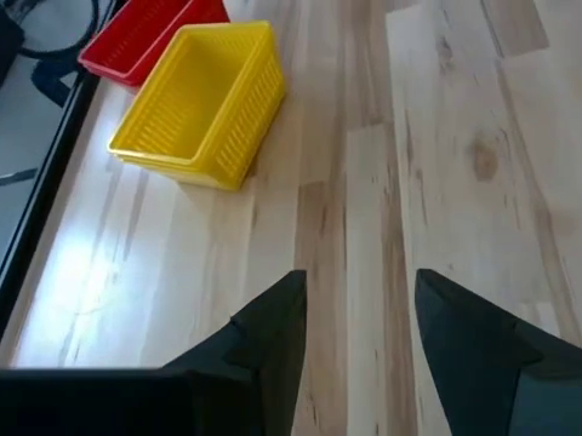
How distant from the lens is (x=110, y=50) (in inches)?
19.56

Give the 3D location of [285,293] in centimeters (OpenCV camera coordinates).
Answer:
(-0.1, 1.7, 8.7)

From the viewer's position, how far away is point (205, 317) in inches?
13.10

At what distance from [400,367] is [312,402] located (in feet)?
0.214

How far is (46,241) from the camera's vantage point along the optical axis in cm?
47.0

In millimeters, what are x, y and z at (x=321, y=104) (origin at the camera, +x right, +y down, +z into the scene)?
(31, -112, 388)

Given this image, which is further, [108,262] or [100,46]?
[100,46]

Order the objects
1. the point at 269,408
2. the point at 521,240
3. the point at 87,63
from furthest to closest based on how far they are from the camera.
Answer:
the point at 87,63, the point at 521,240, the point at 269,408

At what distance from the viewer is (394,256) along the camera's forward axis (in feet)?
0.938

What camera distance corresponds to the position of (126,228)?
1.395 ft

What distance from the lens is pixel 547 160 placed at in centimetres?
26.6

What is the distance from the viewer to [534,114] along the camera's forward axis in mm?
287

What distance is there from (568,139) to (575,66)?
2.85 inches

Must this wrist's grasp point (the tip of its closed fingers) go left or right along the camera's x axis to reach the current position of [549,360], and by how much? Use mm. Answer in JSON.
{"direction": "right", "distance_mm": 19}

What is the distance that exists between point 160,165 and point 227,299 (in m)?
0.133

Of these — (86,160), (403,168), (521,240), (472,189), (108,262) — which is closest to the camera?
(521,240)

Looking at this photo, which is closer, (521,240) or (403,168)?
(521,240)

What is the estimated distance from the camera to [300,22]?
18.26 inches

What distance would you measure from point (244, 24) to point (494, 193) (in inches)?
10.28

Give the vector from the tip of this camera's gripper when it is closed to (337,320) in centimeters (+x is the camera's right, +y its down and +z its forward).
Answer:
(1.3, 5.4, 17.5)

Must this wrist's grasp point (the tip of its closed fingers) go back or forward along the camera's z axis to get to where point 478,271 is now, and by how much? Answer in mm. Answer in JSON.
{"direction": "forward", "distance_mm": 147}

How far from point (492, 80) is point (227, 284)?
0.284 meters

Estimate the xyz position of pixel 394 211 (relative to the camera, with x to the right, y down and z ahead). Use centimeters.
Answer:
(8.2, -0.5, 30.2)

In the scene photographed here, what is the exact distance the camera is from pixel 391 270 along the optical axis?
282 millimetres

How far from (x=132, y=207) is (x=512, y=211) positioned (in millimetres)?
367

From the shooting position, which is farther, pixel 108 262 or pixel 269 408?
pixel 108 262

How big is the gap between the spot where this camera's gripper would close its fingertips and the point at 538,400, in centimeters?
5.8
